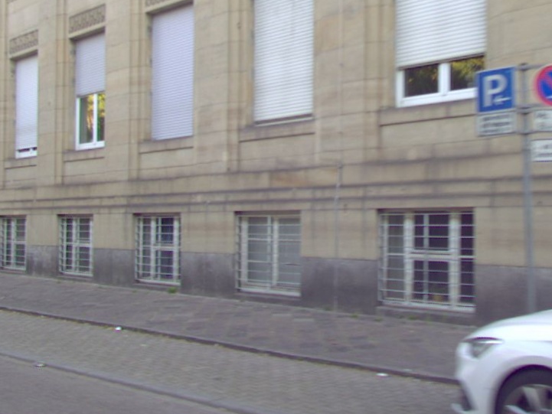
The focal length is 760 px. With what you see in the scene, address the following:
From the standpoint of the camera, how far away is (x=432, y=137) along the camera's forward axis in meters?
10.9

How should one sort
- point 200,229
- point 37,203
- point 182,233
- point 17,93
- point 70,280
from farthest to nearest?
1. point 17,93
2. point 37,203
3. point 70,280
4. point 182,233
5. point 200,229

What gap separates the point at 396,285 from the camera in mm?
11650

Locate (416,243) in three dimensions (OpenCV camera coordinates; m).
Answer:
(2.05, 0.53, 11.07)

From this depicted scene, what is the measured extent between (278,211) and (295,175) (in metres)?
0.68

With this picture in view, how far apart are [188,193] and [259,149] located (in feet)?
6.50

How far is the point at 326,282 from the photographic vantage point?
39.3 ft

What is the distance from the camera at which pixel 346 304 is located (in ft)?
38.1

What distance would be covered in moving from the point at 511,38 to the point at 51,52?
1262cm

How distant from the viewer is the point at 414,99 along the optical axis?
1144cm

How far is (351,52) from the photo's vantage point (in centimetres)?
1185

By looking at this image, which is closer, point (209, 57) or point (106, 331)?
point (106, 331)

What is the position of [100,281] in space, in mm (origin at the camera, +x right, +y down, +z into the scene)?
(-3827, 1590, 16923)

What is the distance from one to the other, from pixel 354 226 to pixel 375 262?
65cm

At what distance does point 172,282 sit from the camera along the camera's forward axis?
15.2 meters

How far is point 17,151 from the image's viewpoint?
21.1 m

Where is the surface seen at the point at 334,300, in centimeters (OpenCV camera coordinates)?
(93, 142, 1185)

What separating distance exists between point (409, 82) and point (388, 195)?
1.98 m

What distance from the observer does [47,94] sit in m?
19.1

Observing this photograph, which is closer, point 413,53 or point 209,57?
point 413,53

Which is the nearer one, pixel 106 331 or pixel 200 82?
pixel 106 331

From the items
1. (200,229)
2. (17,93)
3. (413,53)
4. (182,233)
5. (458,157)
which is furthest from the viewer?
(17,93)

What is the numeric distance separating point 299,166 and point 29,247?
31.0 feet
